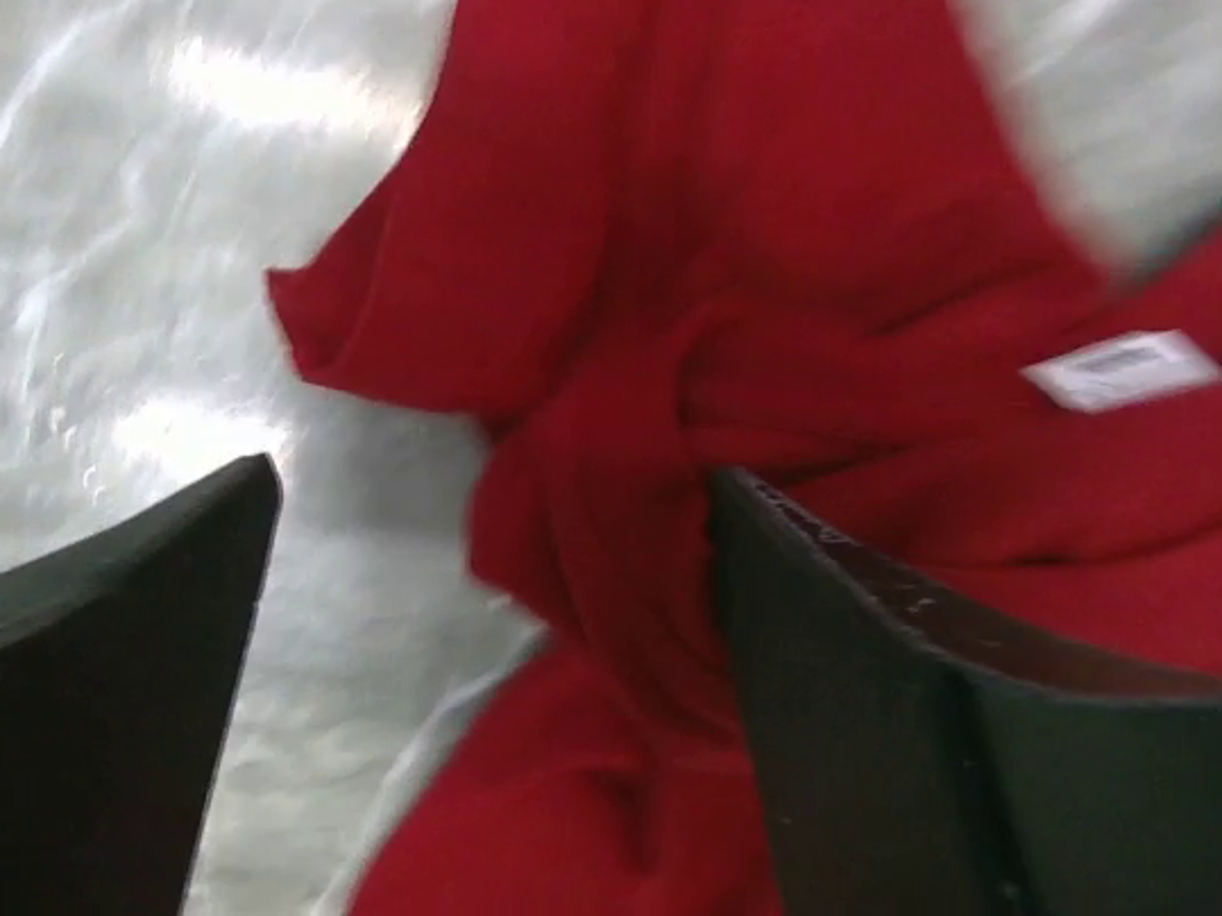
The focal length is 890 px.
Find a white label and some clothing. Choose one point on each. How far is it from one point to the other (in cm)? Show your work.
White label: at (1130, 370), depth: about 17.1 cm
Clothing: at (706, 214), depth: about 17.7 cm
Offset across the image: about 8.8 cm
Depth offset = 17.7 - 17.1 = 0.6 cm
Distance = sqrt(offset across the image^2 + depth offset^2) = sqrt(8.8^2 + 0.6^2) = 8.8 cm
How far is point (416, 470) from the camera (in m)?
0.19
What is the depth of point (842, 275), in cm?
17.5
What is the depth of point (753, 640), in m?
0.12
